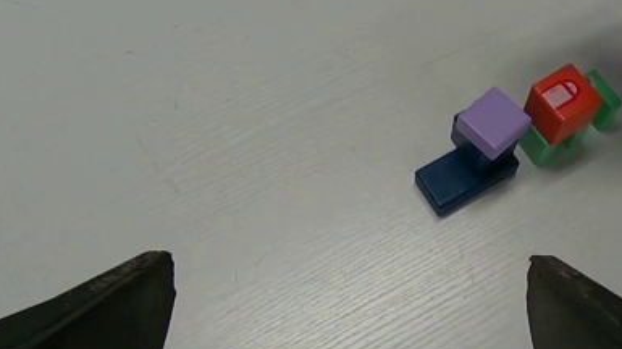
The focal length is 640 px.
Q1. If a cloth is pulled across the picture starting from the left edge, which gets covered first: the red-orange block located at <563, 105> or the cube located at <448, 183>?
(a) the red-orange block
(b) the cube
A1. (b)

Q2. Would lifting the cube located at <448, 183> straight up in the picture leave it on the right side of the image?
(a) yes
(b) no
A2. (a)

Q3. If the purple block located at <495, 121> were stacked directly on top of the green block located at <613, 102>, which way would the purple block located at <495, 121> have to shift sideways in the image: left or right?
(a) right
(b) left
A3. (a)

